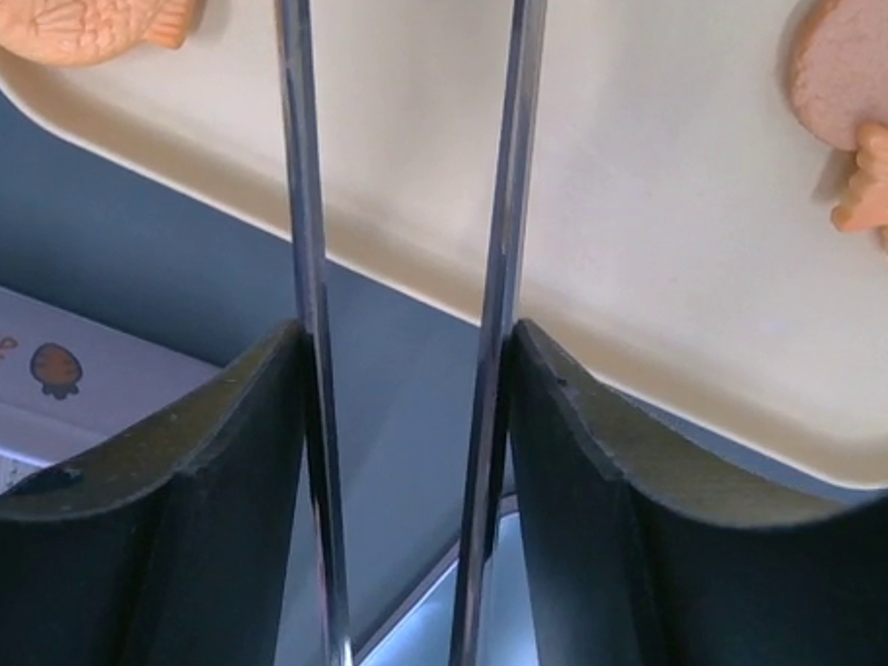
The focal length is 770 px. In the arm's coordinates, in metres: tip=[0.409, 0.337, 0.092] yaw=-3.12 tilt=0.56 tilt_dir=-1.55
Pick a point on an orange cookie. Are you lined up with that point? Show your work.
Orange cookie: pixel (875, 47)
Where the gripper would land: (411, 225)
Gap right in the picture: about 0.116 m
Gap up in the picture: about 0.051 m
Picture right, in the arm's axes = (cos(yaw), sin(yaw)) = (cos(-3.12), sin(-3.12)) = (-1.000, -0.022)
Picture up, in the arm's axes = (-sin(yaw), cos(yaw)) = (0.022, -1.000)
Move = gap right * picture right + gap up * picture up = 0.116 * (-1.000, -0.022) + 0.051 * (0.022, -1.000) = (-0.115, -0.054) m
New position = tip + move = (0.409, 0.337) + (-0.115, -0.054) = (0.294, 0.283) m
Length of the move = sqrt((-0.115)^2 + (-0.054)^2) = 0.127 m
Lined up (within 0.02 m)? 0.127 >= 0.02, so no
